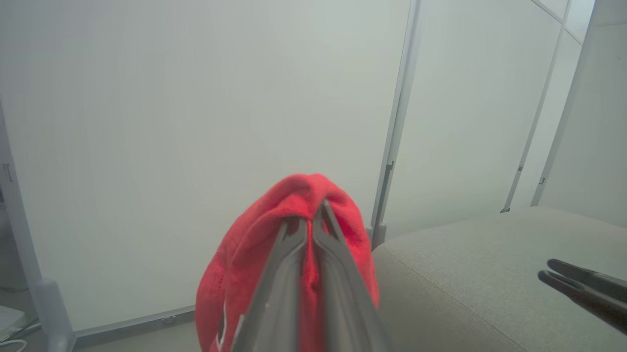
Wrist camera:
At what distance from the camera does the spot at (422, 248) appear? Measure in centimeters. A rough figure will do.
60 cm
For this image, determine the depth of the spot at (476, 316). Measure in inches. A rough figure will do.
16 in
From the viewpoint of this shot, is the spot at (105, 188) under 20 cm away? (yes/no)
no
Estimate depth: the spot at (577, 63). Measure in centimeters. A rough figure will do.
131 cm
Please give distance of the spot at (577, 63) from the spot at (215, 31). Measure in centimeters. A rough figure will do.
199 cm
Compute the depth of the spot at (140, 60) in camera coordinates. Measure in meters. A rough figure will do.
0.47 m
